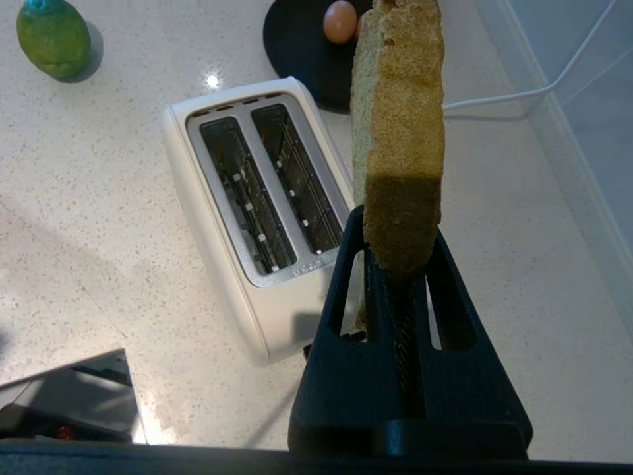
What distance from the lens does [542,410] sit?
1.564ft

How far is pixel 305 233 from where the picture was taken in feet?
1.064

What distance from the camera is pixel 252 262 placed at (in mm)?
309

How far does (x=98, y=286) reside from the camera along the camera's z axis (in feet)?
1.405

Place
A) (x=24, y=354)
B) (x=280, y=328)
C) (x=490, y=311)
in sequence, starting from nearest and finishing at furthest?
(x=280, y=328), (x=24, y=354), (x=490, y=311)

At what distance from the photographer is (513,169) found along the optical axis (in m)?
0.575

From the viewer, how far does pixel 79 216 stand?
44.4 cm

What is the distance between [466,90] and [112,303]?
53.4cm

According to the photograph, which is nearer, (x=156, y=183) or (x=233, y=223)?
(x=233, y=223)

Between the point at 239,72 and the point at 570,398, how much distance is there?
0.568 metres

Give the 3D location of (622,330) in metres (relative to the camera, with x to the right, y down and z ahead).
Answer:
(0.406, 0.124, 0.530)

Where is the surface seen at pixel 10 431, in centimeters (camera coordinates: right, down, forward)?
(-26.4, 16.8, 38.4)

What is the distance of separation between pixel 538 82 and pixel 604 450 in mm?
491

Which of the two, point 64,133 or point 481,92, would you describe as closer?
point 64,133

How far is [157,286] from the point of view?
438mm

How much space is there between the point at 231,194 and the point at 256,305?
87 mm

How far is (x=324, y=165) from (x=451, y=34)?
1.448 ft

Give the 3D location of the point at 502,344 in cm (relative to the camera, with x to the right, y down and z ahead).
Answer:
(22.3, 12.9, 49.3)

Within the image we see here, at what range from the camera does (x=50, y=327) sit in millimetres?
411

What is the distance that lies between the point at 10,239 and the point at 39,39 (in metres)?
0.199

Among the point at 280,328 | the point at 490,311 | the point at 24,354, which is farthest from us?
the point at 490,311

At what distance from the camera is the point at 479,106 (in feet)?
1.958

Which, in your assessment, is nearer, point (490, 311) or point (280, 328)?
point (280, 328)
